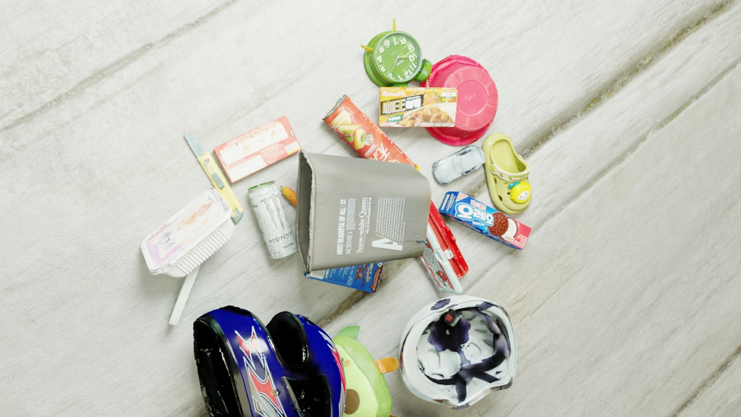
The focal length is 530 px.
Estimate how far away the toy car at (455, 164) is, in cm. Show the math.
Endpoints: (433, 176), (483, 151)
True size ≈ 12.1 cm
Apparent size = √((483 - 433)² + (176 - 151)²) = 56 px
Depth = focal length · true size / apparent size = 530 · 12.1 / 56 = 114.5 cm
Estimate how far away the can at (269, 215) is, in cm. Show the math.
Endpoints: (260, 184), (284, 257)
True size ≈ 15.1 cm
Apparent size = √((284 - 260)² + (257 - 184)²) = 77 px
Depth = focal length · true size / apparent size = 530 · 15.1 / 77 = 103.9 cm
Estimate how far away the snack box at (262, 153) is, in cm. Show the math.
Endpoints: (222, 166), (294, 132)
True size ≈ 15.5 cm
Apparent size = √((294 - 222)² + (166 - 132)²) = 80 px
Depth = focal length · true size / apparent size = 530 · 15.5 / 80 = 102.7 cm
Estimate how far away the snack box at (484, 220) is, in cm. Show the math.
Endpoints: (443, 198), (527, 241)
True size ≈ 20.8 cm
Apparent size = √((527 - 443)² + (241 - 198)²) = 94 px
Depth = focal length · true size / apparent size = 530 · 20.8 / 94 = 117.3 cm
